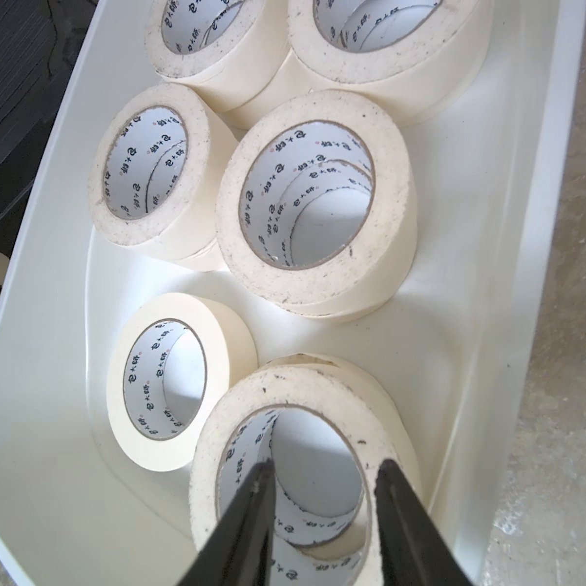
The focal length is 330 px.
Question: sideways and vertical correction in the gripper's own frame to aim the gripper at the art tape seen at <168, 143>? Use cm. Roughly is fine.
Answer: To center the art tape seen at <168, 143> on the tool axis, the gripper moves 13 cm to the left and 7 cm up.

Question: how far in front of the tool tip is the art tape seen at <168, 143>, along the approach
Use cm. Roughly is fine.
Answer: It's 23 cm.

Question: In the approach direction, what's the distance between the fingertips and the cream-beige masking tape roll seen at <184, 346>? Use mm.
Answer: Still 169 mm.

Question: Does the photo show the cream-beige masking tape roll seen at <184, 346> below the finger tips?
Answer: Nope.

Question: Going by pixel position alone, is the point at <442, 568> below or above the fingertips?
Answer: In the image, the point at <442, 568> is below the fingertips.

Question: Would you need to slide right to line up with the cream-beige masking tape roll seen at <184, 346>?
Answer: nope

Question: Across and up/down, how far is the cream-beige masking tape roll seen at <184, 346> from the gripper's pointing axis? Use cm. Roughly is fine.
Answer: The gripper should go 12 cm to the left and 8 cm down.

